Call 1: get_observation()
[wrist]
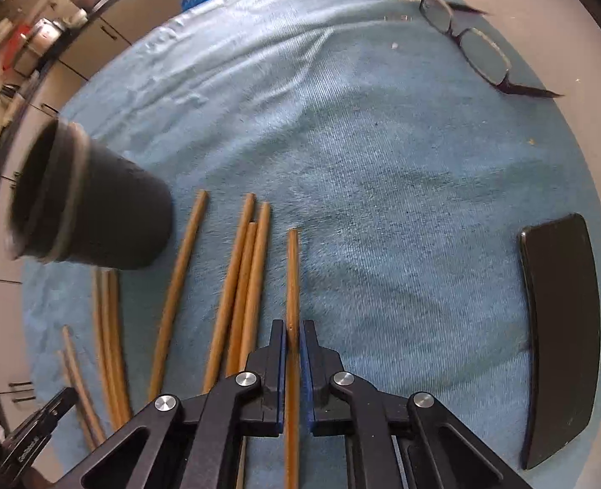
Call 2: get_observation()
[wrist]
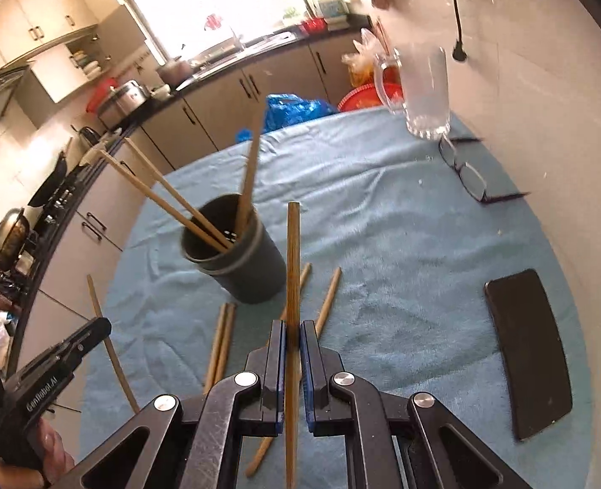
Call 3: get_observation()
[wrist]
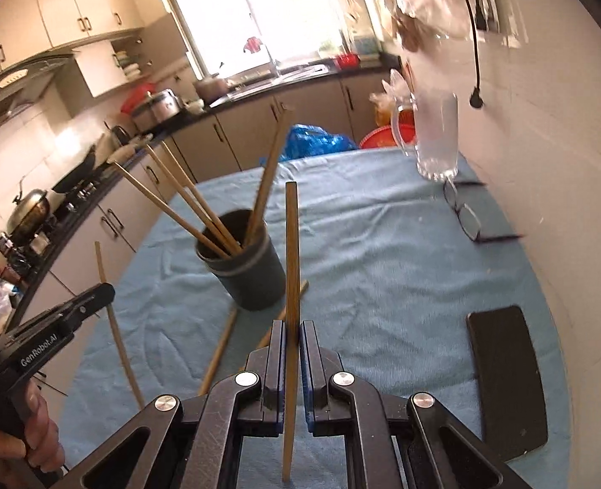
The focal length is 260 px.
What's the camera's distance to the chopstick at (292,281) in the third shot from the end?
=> 0.133 m
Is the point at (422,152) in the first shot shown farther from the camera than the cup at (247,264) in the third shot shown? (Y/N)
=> N
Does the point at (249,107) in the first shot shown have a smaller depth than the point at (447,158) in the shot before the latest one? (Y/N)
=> Y
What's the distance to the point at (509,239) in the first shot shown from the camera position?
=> 0.113 m
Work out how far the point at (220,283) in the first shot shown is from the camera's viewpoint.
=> 0.146 m
